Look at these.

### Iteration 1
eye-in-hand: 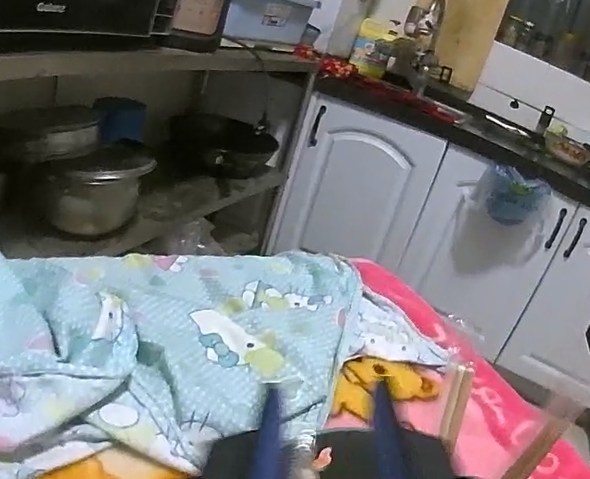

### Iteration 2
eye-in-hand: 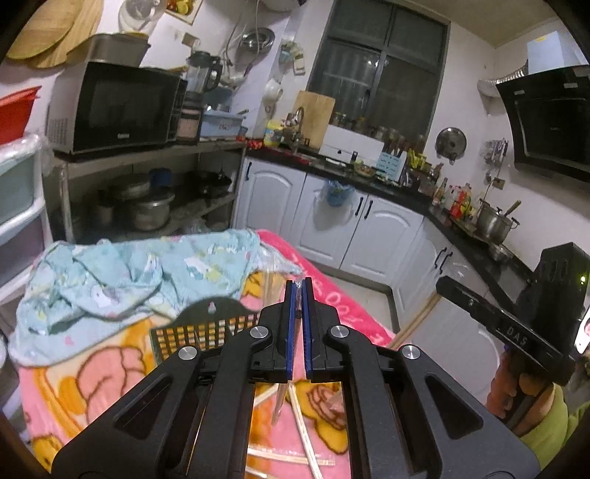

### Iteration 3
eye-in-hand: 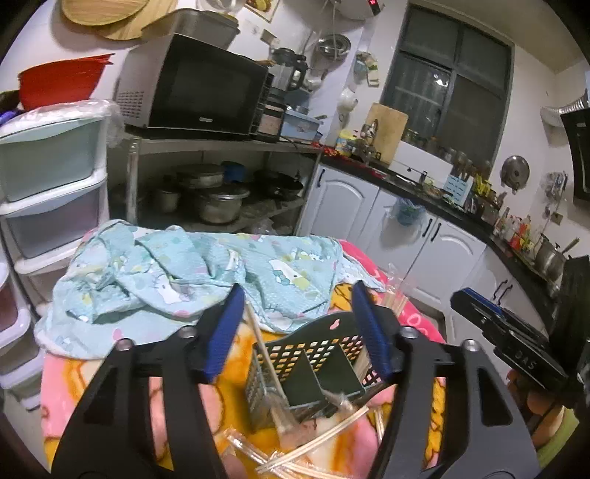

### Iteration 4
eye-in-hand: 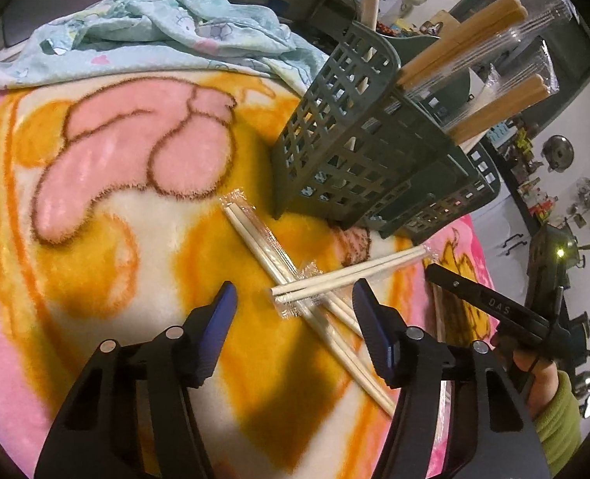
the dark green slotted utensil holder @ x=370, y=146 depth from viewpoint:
113 millimetres
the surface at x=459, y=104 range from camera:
156 millimetres
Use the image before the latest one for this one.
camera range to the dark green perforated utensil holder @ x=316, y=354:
255 millimetres
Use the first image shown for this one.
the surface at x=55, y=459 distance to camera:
303 millimetres
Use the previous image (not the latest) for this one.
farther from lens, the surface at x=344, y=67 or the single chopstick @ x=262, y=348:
the surface at x=344, y=67
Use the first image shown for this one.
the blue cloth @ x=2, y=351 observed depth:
333 millimetres
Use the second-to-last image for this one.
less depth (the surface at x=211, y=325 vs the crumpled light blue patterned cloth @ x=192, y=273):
the surface at x=211, y=325
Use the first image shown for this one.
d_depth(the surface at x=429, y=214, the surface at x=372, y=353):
858 millimetres
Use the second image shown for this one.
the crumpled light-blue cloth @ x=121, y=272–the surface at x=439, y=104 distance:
2287 millimetres
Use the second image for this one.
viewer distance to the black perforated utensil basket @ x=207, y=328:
274 millimetres
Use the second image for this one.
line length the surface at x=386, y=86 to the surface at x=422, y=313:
2124 millimetres
